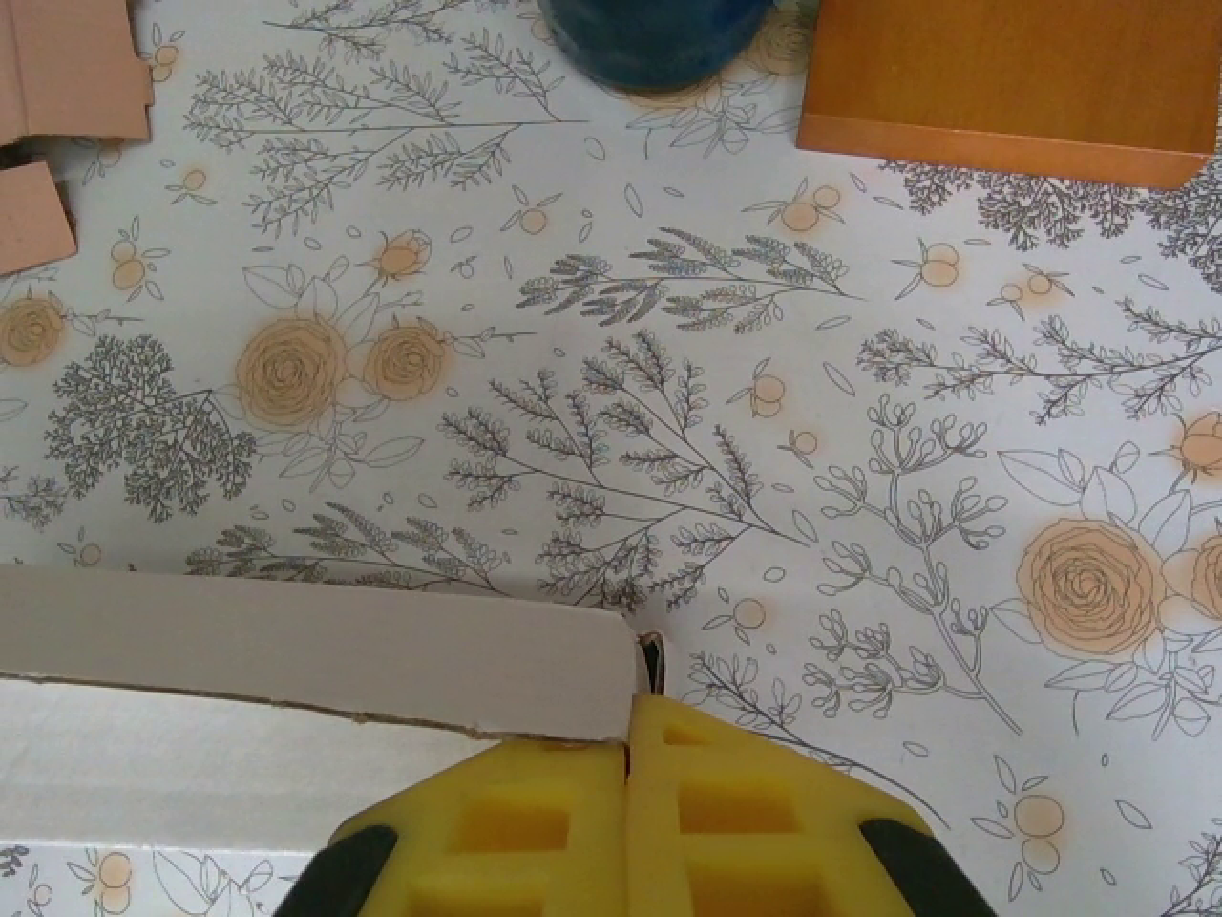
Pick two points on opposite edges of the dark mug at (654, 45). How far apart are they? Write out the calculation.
True size: about 6.3 cm
Edges: (560, 45), (745, 45)
Apparent size = 745 - 560 = 185 px
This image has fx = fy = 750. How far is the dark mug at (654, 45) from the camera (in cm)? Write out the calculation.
Depth = focal length * true size / apparent size = 750 * 6.3 / 185 = 25.5 cm
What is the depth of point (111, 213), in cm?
27.8
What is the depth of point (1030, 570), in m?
0.216
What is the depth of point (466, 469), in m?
0.241
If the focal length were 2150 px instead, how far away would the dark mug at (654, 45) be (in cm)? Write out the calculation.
Depth = focal length * true size / apparent size = 2150 * 6.3 / 185 = 73.2 cm
